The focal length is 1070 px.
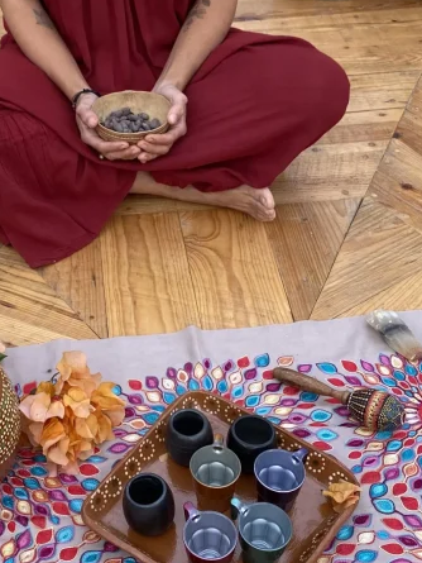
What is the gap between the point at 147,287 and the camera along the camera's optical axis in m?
2.10

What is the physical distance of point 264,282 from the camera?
2.11m

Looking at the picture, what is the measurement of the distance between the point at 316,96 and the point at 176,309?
52 cm

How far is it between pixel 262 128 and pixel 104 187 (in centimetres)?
34

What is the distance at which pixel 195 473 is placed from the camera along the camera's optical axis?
5.39 feet

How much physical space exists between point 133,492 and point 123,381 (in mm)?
328

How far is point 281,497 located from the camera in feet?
5.30

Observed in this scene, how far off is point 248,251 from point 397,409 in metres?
0.52

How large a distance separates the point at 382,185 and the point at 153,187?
51 cm

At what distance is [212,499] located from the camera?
5.39 ft

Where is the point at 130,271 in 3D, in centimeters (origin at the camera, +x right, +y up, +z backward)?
(-16, 2, -213)

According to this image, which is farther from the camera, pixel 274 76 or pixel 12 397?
pixel 274 76

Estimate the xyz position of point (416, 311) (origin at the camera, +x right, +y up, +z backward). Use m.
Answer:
(0.38, -0.05, -2.04)

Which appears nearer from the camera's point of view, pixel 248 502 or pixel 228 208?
pixel 248 502

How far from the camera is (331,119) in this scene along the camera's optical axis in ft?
7.29

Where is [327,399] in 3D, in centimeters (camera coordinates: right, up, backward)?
(20, -19, -188)

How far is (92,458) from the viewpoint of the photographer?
1.77 metres

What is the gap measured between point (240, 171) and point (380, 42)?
2.85ft

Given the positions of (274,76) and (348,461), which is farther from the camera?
(274,76)

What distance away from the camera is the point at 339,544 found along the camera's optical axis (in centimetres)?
168

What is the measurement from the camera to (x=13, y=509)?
170cm
